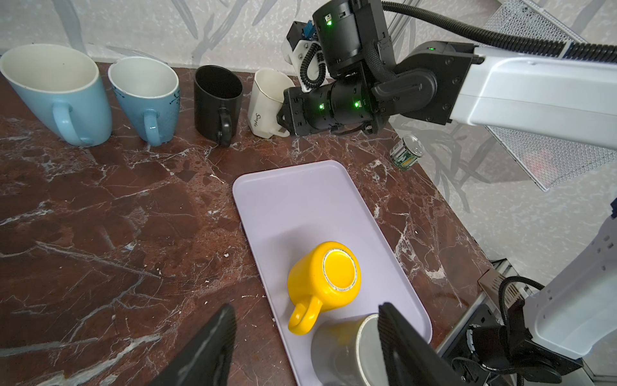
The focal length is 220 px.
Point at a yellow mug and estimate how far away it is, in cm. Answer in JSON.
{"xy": [324, 276], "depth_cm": 27.3}
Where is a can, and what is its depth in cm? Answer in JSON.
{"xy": [408, 150], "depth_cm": 59.0}
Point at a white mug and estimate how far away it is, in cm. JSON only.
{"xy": [273, 82], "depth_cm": 43.5}
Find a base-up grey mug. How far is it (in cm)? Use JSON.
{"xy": [345, 346], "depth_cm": 24.7}
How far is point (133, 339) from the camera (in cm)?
25.1
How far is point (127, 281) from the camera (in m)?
0.273
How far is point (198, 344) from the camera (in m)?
0.070
